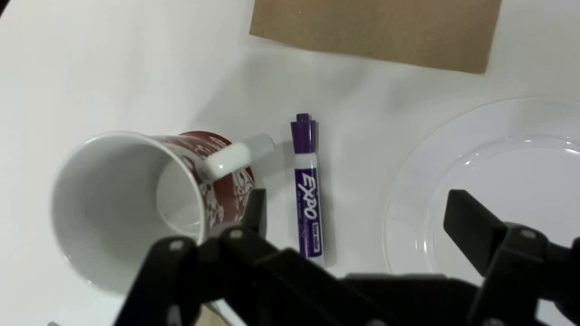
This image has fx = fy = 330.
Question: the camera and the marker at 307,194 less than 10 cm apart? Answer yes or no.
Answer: No

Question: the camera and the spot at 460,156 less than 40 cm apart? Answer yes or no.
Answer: Yes

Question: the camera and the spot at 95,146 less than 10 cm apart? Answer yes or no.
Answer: No

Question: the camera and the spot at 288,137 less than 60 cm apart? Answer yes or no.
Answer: Yes

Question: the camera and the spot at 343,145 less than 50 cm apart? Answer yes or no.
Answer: Yes

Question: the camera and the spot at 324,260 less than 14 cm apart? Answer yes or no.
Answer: No

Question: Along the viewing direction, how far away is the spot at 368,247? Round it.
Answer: ~25 cm

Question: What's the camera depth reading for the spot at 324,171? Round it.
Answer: ~25 cm

